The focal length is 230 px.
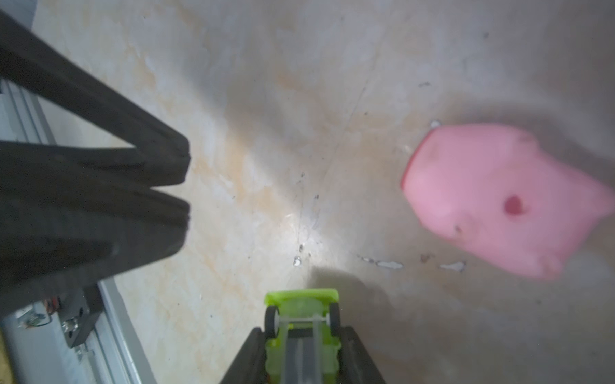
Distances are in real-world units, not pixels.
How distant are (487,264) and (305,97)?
0.304 ft

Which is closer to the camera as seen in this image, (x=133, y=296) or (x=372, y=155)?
(x=372, y=155)

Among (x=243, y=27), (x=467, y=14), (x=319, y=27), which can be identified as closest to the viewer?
(x=467, y=14)

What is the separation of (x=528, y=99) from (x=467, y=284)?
0.191 ft

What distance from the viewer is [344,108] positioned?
0.322 ft

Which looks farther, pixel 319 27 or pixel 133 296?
pixel 133 296

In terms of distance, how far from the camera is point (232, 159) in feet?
0.420

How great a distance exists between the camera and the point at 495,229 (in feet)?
0.181

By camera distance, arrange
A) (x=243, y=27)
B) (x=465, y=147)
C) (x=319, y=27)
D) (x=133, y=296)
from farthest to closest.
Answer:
1. (x=133, y=296)
2. (x=243, y=27)
3. (x=319, y=27)
4. (x=465, y=147)

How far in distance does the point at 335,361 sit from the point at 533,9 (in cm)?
11.7

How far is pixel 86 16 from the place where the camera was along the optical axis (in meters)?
0.210

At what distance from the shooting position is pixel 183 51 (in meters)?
0.146

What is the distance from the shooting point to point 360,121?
0.095m

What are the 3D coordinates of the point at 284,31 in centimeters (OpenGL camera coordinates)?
(-1.1, 7.2, -11.2)

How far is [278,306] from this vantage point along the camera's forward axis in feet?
0.278

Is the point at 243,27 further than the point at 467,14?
Yes

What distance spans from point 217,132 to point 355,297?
11.0cm

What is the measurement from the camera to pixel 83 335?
0.206 meters

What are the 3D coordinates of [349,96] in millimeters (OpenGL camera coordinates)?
(18, 37, -97)

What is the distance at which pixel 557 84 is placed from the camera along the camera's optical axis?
6.9 cm

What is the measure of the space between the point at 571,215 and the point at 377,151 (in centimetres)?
5.5

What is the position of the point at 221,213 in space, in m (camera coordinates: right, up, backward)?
(-0.050, -0.012, -0.132)
